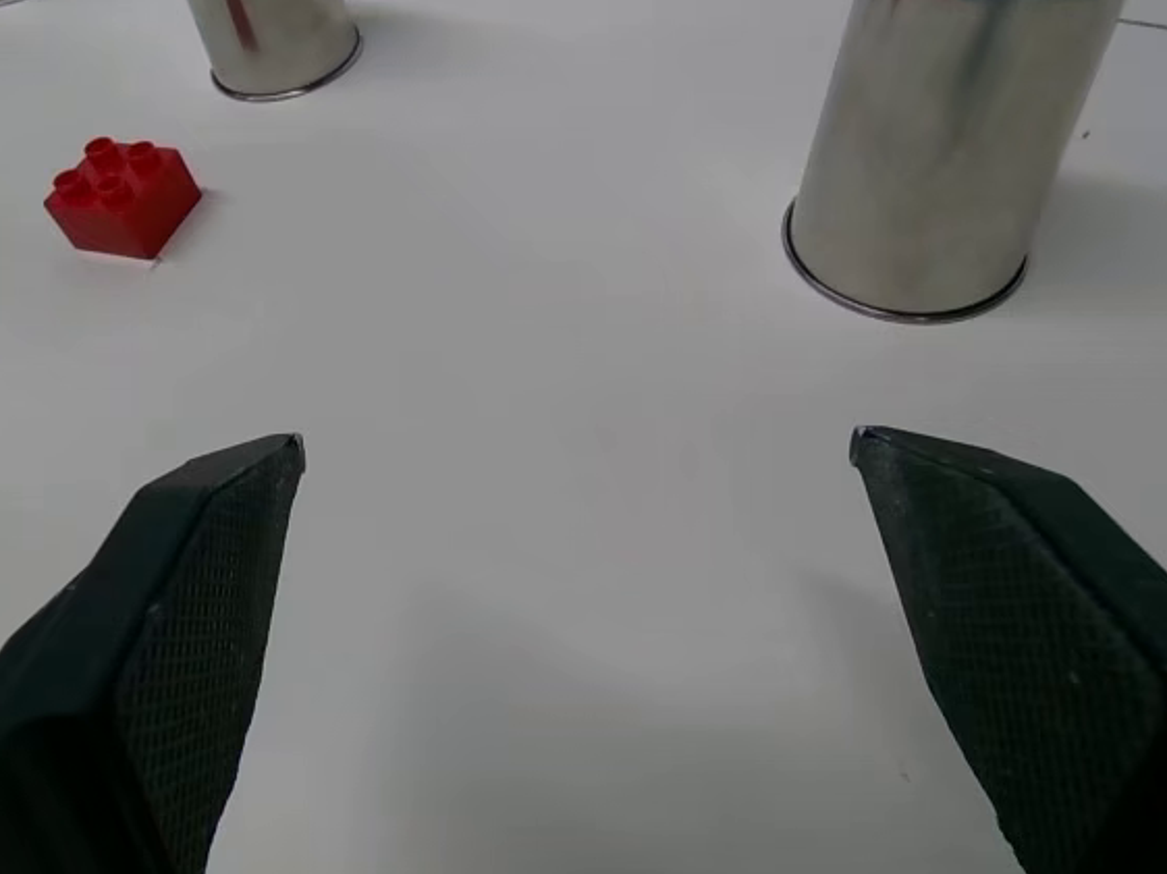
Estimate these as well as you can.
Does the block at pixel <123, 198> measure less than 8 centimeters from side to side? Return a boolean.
true
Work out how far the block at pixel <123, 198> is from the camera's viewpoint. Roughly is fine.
23 centimeters
